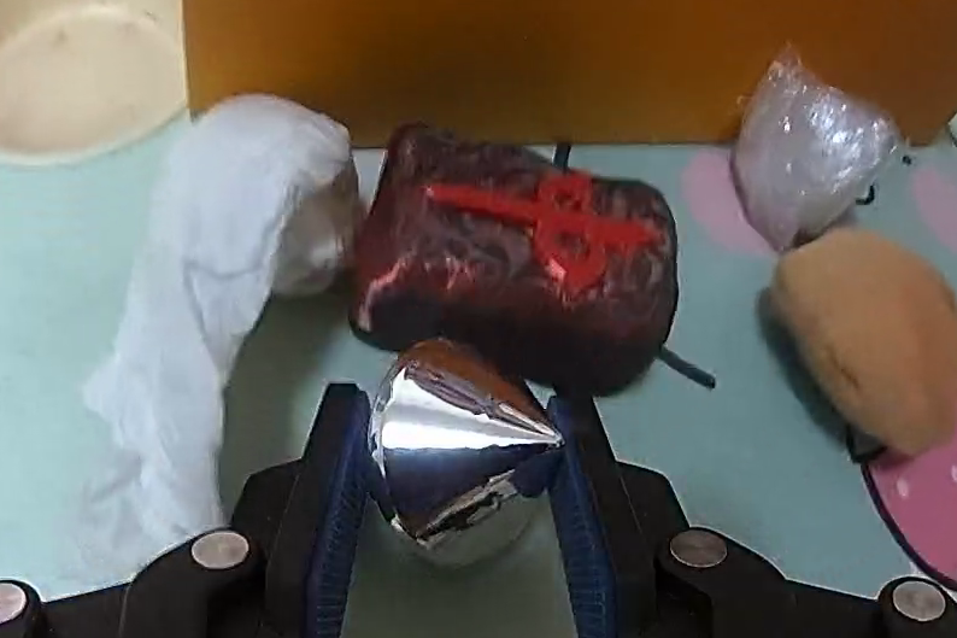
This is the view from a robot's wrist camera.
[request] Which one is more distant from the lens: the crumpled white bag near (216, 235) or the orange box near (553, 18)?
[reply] the orange box
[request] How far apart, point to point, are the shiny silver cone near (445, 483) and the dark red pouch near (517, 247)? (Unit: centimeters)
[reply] 4.2 cm
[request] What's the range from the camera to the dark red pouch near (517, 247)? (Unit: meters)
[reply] 0.124 m
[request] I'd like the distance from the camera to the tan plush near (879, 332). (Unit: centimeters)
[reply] 13.6 cm
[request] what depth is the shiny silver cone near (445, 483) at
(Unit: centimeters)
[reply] 10.0 cm
